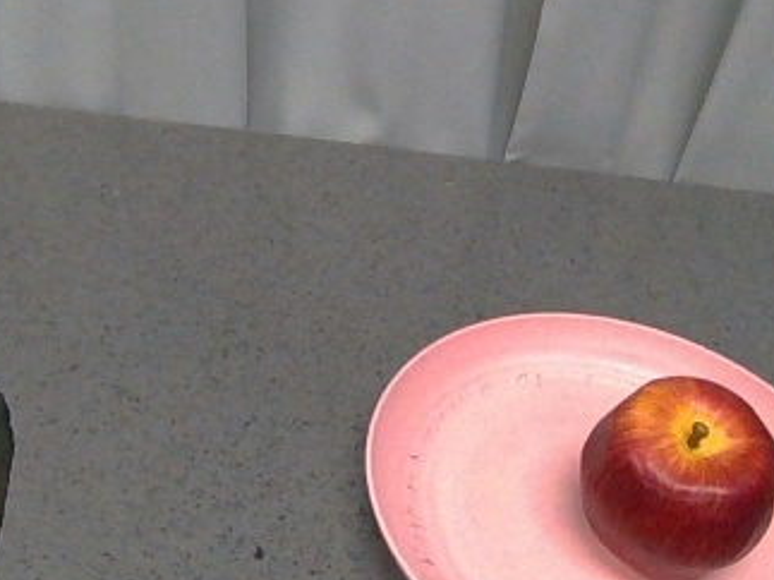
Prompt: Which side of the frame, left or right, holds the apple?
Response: right

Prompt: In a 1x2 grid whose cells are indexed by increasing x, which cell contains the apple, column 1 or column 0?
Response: column 1

